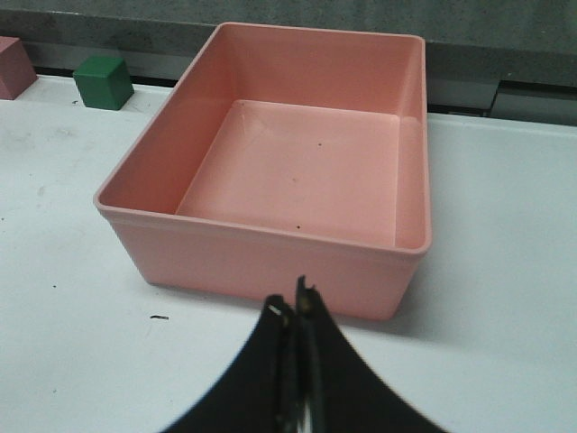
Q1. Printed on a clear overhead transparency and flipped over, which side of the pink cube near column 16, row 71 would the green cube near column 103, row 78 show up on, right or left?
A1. left

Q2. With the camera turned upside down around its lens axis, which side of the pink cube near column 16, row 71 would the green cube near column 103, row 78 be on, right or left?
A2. left

